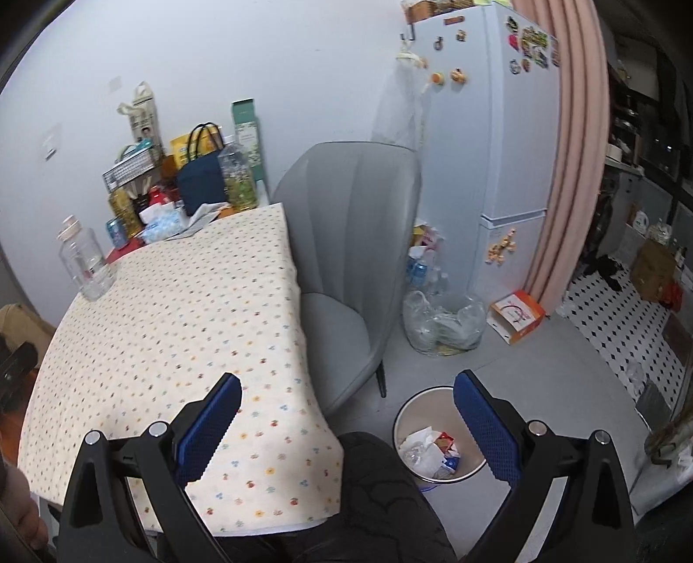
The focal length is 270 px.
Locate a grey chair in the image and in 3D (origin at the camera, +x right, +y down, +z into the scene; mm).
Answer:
(346, 241), at (0, -108, 730)

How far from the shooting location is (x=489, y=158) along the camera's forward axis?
0.781 metres

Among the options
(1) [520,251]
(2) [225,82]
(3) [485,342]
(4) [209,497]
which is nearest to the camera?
(4) [209,497]

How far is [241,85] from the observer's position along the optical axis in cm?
81.6

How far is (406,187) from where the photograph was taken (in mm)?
517

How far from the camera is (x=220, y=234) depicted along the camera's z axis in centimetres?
62.4

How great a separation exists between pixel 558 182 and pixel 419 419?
114.0 cm

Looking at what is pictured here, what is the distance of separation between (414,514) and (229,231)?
0.694 metres

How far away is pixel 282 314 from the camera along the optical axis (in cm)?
37.7

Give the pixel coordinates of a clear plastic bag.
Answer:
(442, 320)

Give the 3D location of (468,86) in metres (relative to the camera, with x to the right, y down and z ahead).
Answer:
(0.434, -0.708, 0.700)

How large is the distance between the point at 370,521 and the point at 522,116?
115.9 centimetres

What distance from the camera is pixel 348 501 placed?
0.940ft

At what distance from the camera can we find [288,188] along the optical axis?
747 mm

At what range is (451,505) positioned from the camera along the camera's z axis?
0.612 m

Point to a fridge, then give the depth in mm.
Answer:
[495,141], 723 mm

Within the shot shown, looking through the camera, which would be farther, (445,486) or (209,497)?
(445,486)

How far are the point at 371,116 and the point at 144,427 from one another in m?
1.309

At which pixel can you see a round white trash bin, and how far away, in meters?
(407, 418), 0.602 meters

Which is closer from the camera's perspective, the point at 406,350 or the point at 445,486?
the point at 445,486

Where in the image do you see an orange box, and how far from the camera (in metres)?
(517, 316), 1.113 metres

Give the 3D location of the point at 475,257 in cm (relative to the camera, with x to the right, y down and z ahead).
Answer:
(53.9, -10.6, 102.9)
